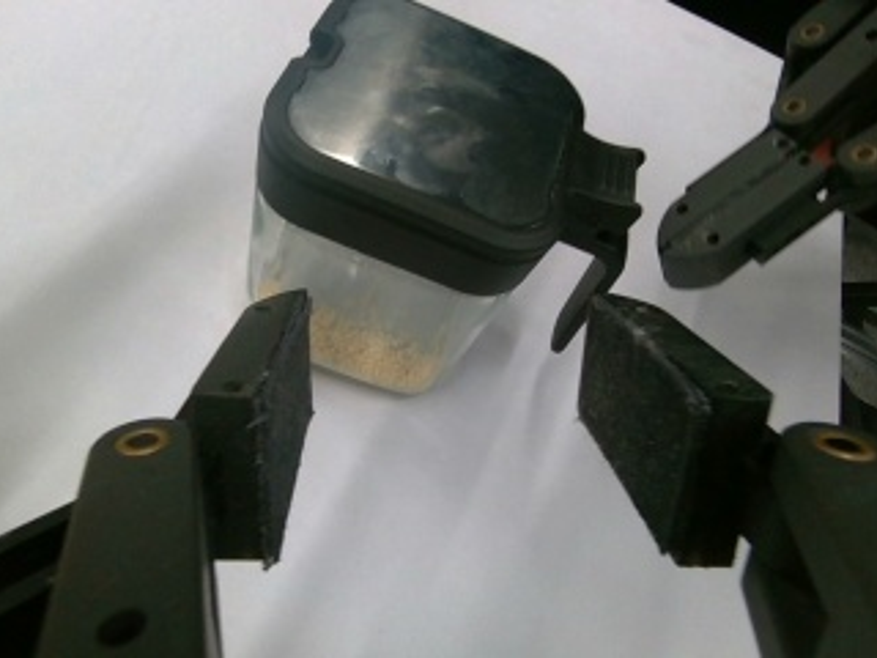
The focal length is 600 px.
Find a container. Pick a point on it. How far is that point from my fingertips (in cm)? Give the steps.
Where the fingertips would meet: pixel (442, 339), depth ~ 11.2 cm
Container: pixel (434, 171), depth ~ 13.4 cm
Forward = object depth - fingertip depth = 13.4 - 11.2 = 2.2 cm
Right of the fingertips ~ 0.0 cm
Down from the fingertips ~ -3.7 cm
Total distance = sqrt(forward**2 + right**2 + down**2) = sqrt(2.2**2 + 0.0**2 + (-3.7)**2) = 4.3 cm
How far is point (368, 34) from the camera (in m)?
0.15
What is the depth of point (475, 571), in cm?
17.9
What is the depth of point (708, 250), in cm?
14.4
